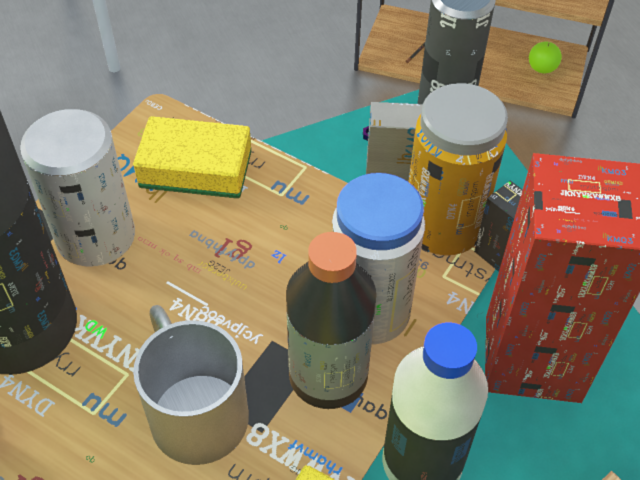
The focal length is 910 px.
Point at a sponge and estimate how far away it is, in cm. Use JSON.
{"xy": [193, 157], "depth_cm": 77.7}
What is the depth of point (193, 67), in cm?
219.5
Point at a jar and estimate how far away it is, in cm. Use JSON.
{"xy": [457, 163], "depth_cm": 66.0}
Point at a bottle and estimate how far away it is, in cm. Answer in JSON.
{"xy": [435, 407], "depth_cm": 53.8}
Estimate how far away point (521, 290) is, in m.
0.573
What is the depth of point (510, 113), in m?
2.110
